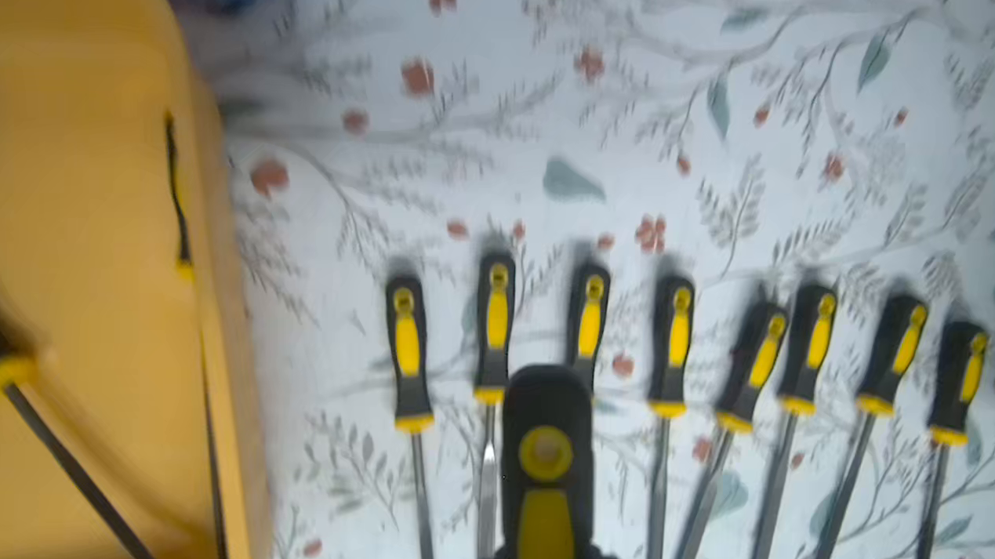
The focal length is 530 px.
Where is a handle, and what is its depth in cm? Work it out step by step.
Location: (674, 292)
Edges: (665, 417), (676, 275)
Apparent span = √((676 - 665)² + (417 - 275)²) = 142 px
Actual span ≈ 6.1 cm
Depth = focal length × actual span / apparent span = 530 × 6.1 / 142 = 22.8 cm
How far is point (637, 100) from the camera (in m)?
0.254
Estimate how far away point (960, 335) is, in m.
0.273
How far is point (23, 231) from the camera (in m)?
0.202
